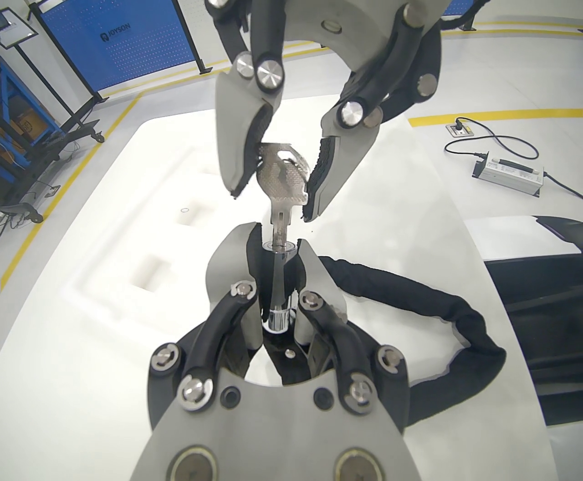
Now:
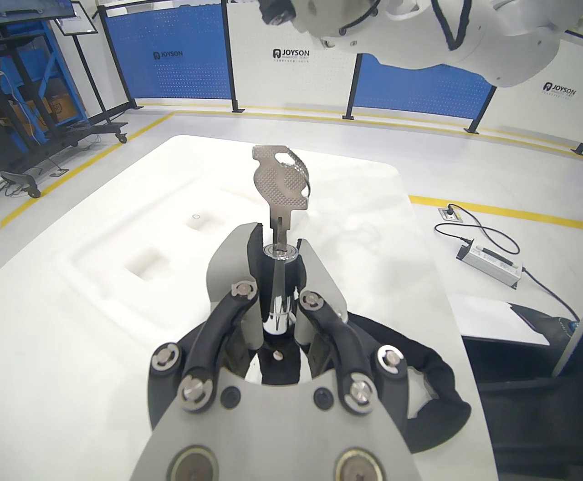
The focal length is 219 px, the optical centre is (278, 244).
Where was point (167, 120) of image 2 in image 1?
[137, 104]
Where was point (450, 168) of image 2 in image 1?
[452, 76]
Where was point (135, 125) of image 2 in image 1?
[107, 120]
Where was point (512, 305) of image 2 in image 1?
[537, 217]
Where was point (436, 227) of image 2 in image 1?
[446, 148]
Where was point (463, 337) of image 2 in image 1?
[488, 262]
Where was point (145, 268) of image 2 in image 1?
[150, 278]
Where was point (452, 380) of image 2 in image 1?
[482, 327]
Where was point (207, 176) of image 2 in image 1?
[185, 160]
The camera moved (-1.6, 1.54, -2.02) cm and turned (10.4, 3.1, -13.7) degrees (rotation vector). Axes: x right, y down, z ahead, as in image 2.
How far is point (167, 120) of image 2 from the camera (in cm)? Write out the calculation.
Match in image 1: (137, 104)
Lens distortion: too large to triangulate
Depth by eye ≈ 262.1 cm
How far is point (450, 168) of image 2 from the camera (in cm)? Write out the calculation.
Match in image 1: (452, 76)
Lens distortion: too large to triangulate
Depth by eye ≈ 186.3 cm
